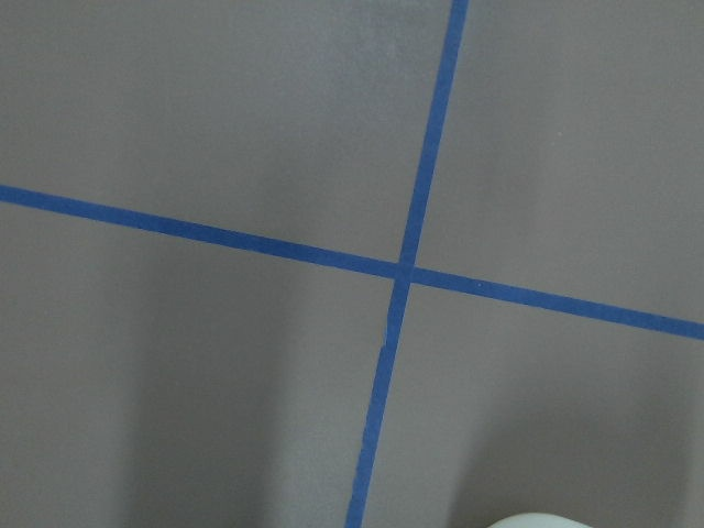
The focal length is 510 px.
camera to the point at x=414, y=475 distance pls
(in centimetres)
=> 31.5 centimeters
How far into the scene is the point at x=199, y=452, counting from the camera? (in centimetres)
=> 31.0 centimeters
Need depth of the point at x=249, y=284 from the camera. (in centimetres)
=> 31.1 centimeters
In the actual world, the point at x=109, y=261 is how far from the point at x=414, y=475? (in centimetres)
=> 22.8 centimeters
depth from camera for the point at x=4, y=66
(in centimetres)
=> 30.6 centimeters
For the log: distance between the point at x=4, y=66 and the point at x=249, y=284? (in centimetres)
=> 19.8 centimeters
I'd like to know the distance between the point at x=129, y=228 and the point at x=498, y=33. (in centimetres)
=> 25.7 centimeters
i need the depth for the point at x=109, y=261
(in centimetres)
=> 30.8 centimeters
